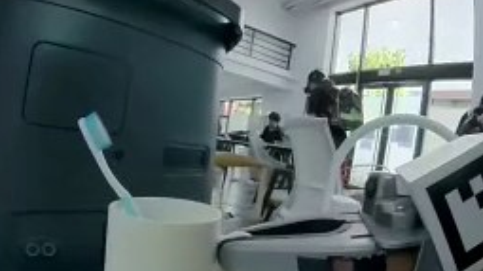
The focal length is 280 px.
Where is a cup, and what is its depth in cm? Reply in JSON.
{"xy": [161, 252], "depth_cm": 16.8}
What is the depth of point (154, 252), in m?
0.168
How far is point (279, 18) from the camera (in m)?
6.470
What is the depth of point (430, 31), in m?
4.388
